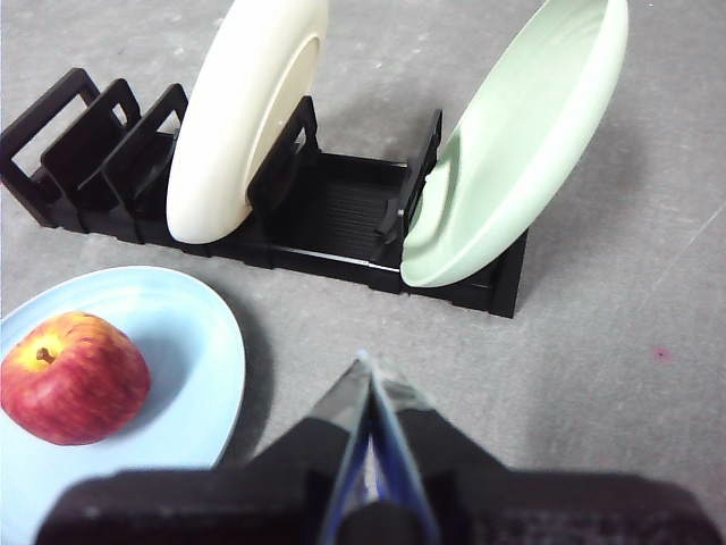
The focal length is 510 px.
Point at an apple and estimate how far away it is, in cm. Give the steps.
Position in the image: (74, 379)
Opposite edges: (27, 336), (119, 428)
Size in pixels = sqrt((119 - 27)^2 + (428 - 336)^2) = 130 px
True size ≈ 7.2 cm
Depth = focal length * true size / size in pixels = 510 * 7.2 / 130 = 28.2 cm
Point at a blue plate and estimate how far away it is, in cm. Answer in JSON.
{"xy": [179, 324], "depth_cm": 35.7}
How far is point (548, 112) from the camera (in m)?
0.298
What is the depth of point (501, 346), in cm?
32.9
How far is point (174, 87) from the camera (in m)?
0.413
